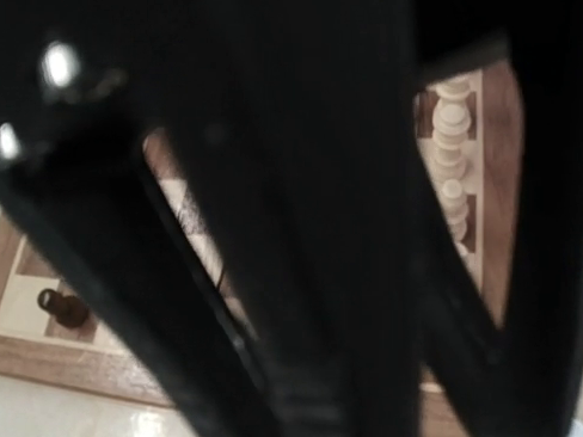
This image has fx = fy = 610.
Q1. Report the point-to-point distance between the point at <66, 192> and the point at <35, 363>. Report lengths in millimetres. Number only.
A1. 255

Q2. Measure how far the point at <563, 264> and the point at <55, 209> are from each other. Report lengths in millimetres. Number only.
A2. 64

Q3. Looking at this photo, is the point at <563, 264> or the point at <116, 73> farther from where the picture was taken?
A3. point at <563, 264>

